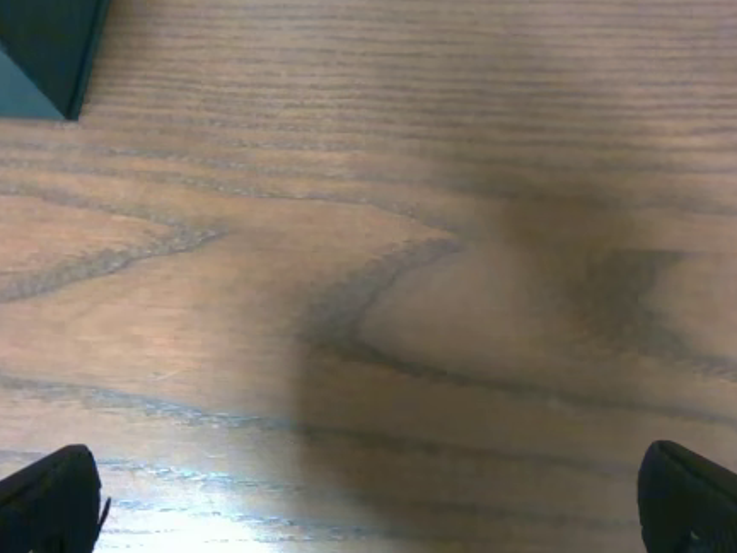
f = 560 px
> the depth at point (696, 395)? A rough figure will do.
around 180mm
> what's the real distance point (321, 304) to point (45, 246)
A rough figure will do.
around 100mm
> What depth would a depth sensor at the camera report for point (178, 125)? A rough figure will do.
around 207mm
